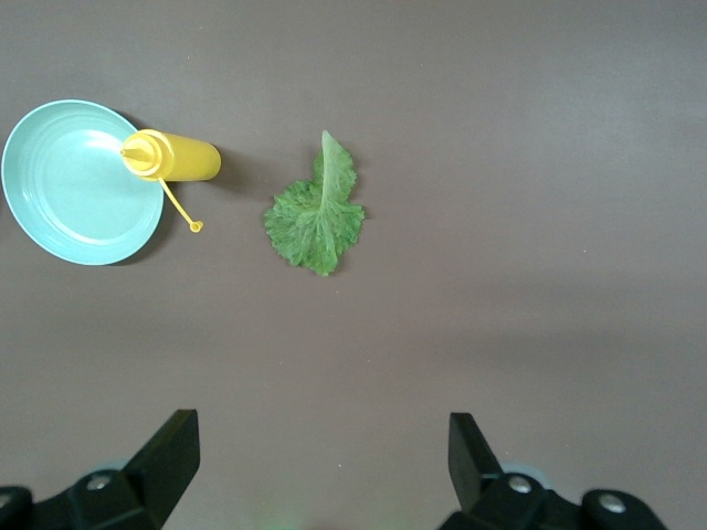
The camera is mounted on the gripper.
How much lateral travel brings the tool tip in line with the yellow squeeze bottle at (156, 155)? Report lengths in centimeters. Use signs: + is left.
+16.9

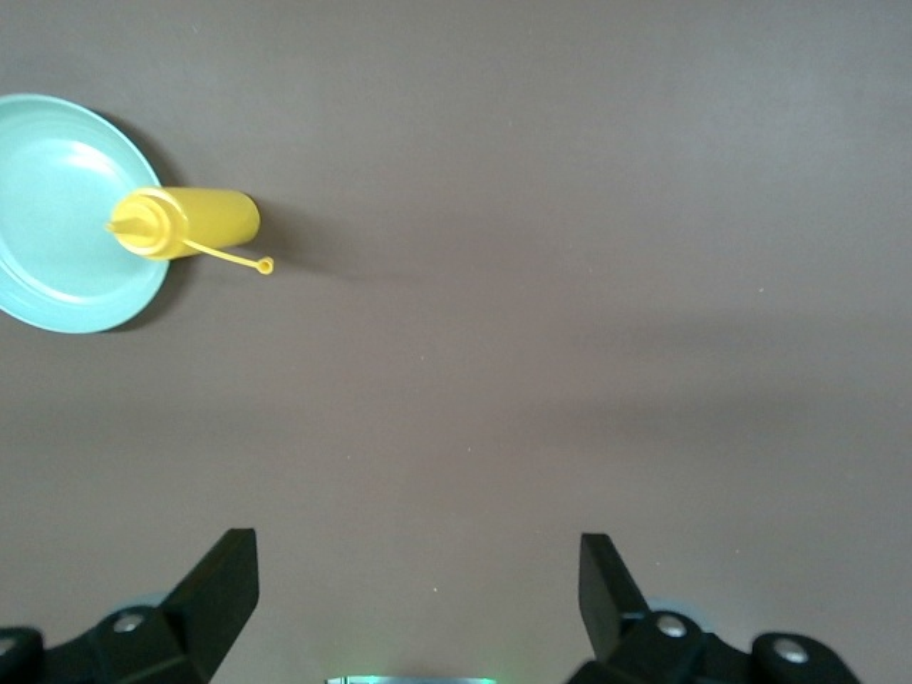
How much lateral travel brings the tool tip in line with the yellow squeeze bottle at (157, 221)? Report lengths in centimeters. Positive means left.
+17.8

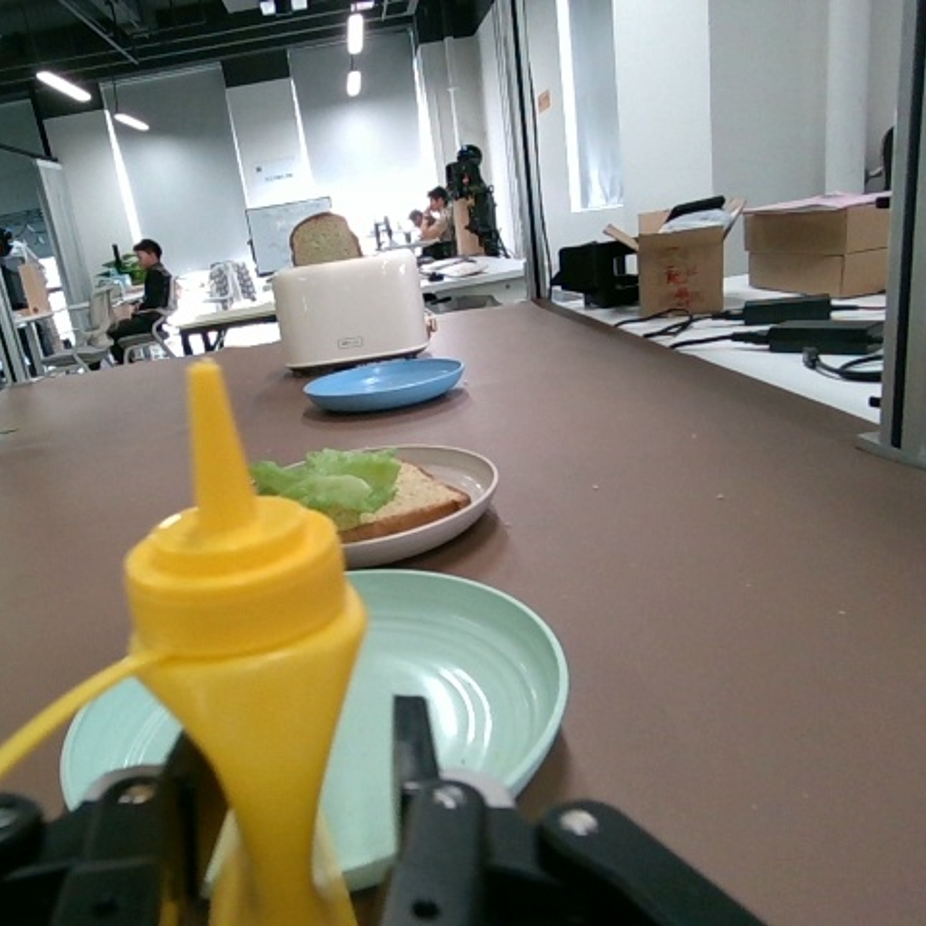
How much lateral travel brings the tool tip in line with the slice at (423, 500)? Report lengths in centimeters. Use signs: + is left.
-5.2

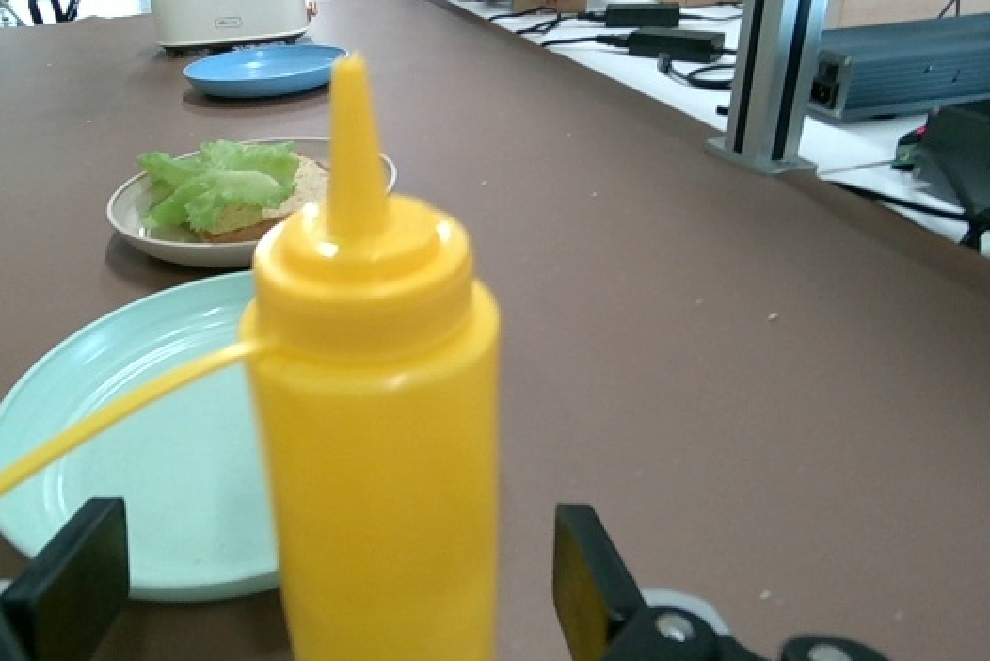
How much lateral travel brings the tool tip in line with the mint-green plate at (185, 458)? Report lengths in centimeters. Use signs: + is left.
+7.3

